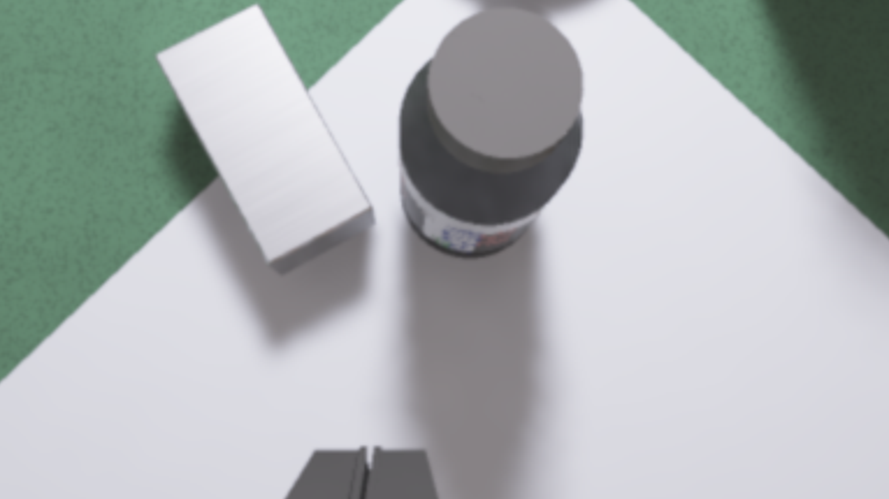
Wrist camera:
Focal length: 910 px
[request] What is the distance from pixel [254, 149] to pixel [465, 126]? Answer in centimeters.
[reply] 9.2
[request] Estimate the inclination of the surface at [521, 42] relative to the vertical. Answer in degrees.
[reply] 90
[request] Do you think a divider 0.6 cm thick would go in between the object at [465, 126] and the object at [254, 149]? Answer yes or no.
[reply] Yes.
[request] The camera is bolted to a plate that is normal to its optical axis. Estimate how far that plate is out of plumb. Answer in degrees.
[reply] 82
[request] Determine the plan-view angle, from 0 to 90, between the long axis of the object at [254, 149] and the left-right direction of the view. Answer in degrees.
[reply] 60
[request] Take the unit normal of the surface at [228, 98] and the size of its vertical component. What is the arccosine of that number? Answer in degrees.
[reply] 0
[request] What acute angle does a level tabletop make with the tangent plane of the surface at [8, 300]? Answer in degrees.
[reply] 0
